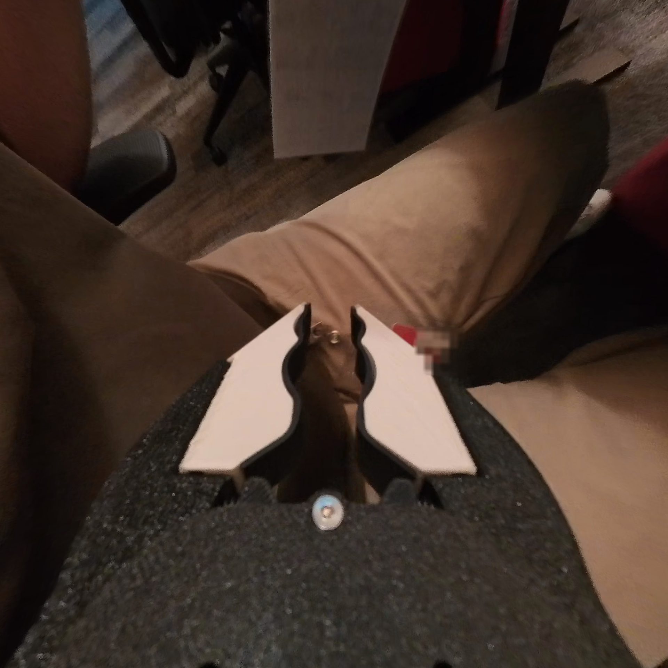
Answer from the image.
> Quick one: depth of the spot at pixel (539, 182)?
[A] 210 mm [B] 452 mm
[A]
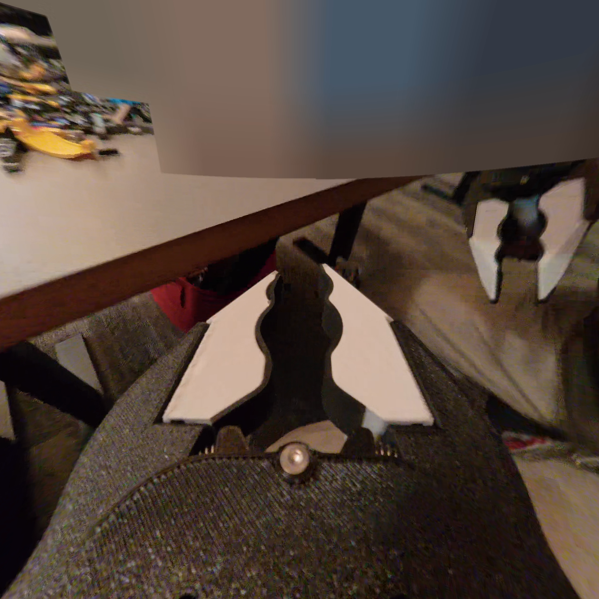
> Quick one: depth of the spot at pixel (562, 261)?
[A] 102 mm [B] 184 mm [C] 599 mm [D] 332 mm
[B]
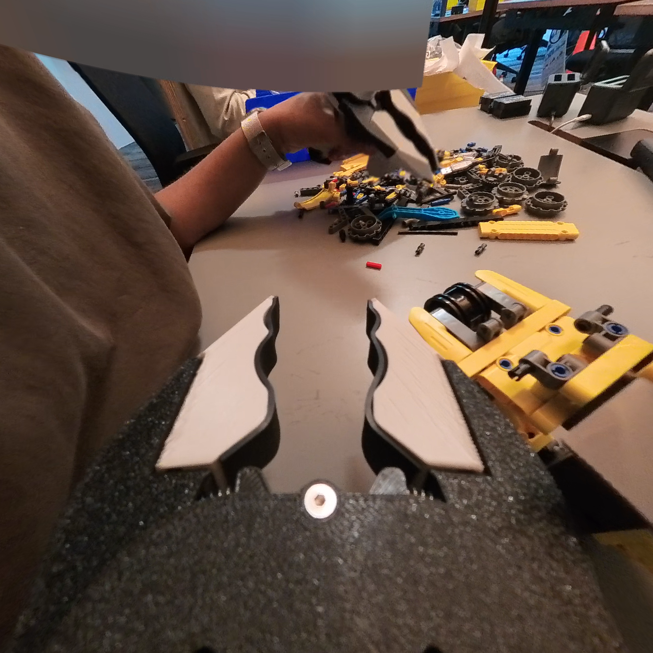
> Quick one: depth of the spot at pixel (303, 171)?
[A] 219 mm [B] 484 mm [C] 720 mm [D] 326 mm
[B]
